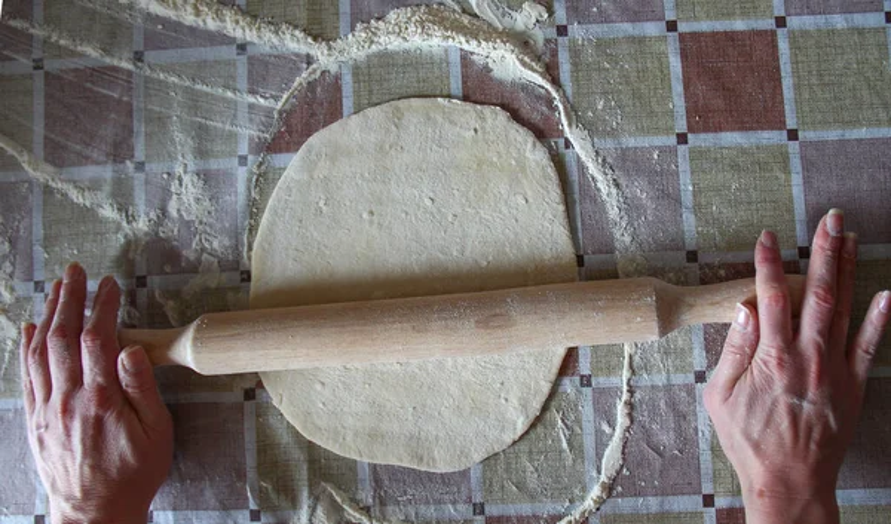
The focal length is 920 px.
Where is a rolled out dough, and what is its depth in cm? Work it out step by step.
Position in the image: (409, 247)
Edges: (403, 463), (423, 101)
Size in pixels = √((423 - 403)² + (463 - 101)²) = 363 px
Real size ≈ 23.5 cm
Distance = focal length · real size / size in pixels = 920 · 23.5 / 363 = 59.6 cm
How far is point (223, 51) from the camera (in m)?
0.63
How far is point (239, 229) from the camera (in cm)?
61.7
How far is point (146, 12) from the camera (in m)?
0.63
